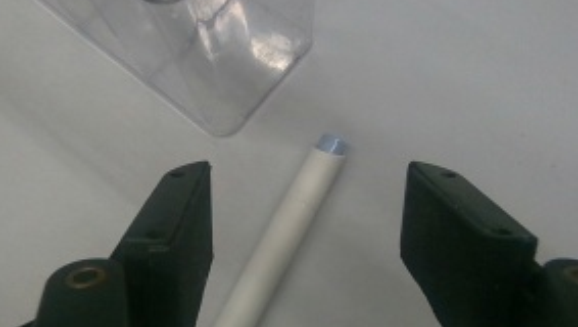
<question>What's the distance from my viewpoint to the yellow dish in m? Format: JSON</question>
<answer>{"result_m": null}</answer>
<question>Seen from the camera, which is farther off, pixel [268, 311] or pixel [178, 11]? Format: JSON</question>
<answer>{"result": "pixel [268, 311]"}</answer>
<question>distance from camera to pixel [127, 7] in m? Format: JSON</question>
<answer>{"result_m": 0.103}</answer>
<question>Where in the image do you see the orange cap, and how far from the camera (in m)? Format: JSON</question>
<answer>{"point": null, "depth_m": null}</answer>
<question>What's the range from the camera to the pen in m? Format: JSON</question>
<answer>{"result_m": 0.153}</answer>
